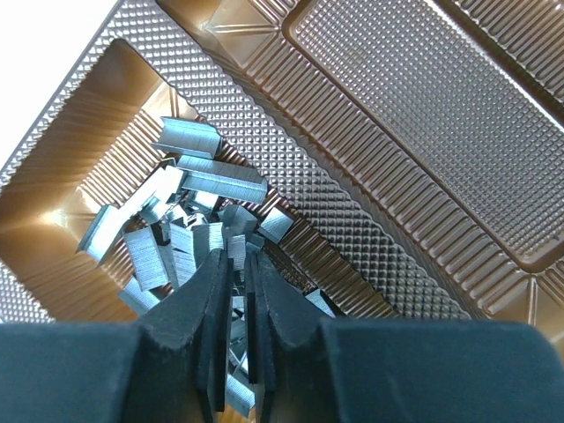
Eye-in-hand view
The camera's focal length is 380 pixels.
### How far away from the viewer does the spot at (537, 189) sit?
15.3 cm

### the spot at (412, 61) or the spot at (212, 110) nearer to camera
the spot at (212, 110)

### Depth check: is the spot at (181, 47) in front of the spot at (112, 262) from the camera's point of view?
yes

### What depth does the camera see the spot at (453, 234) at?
15.8 cm

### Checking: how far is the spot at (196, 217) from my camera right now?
15.3 cm

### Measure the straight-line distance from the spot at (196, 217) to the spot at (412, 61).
10.4 cm

